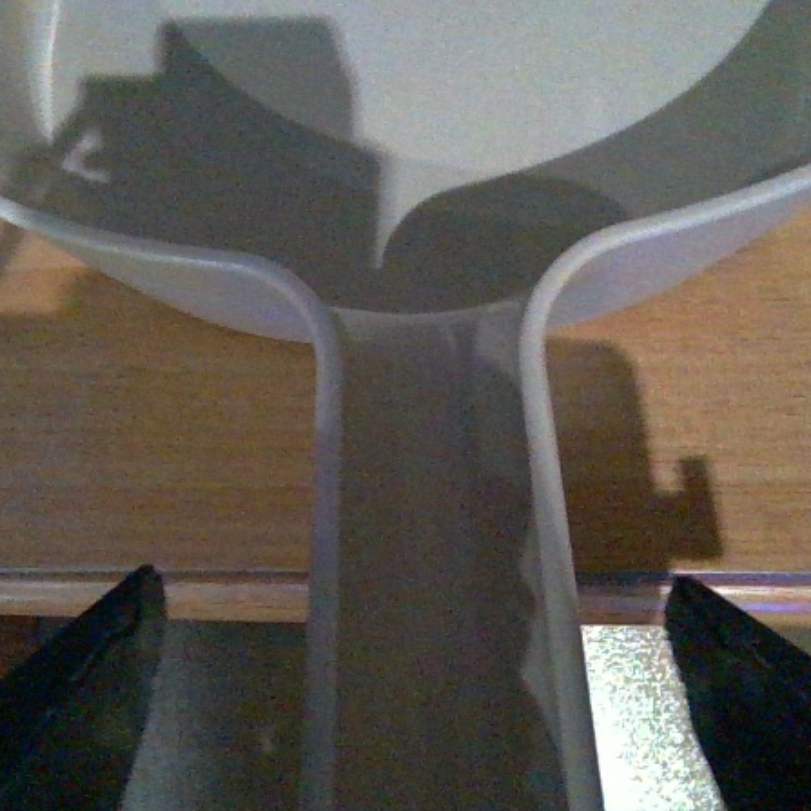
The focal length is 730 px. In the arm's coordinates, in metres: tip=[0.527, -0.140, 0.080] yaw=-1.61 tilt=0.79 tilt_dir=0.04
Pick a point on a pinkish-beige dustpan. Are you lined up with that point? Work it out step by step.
Pinkish-beige dustpan: pixel (496, 107)
Going straight down, the gripper lands at: (406, 614)
Gap right in the image ≈ 0.021 m
Gap up in the image ≈ 0.119 m
Image right, in the arm's axes = (cos(yaw), sin(yaw)) = (cos(-1.61), sin(-1.61)) = (-0.039, -0.999)
Image up, in the arm's axes = (-sin(yaw), cos(yaw)) = (0.999, -0.039)
Move = gap right · image right + gap up · image up = 0.021 · (-0.039, -0.999) + 0.119 · (0.999, -0.039) = (0.118, -0.026) m
Goal = tip + move = (0.527, -0.140) + (0.118, -0.026) = (0.645, -0.166) m
Length of the move = √(0.118² + (-0.026)²) = 0.121 m
Lined up (within 0.02 m)? 0.121 ≥ 0.02, so no
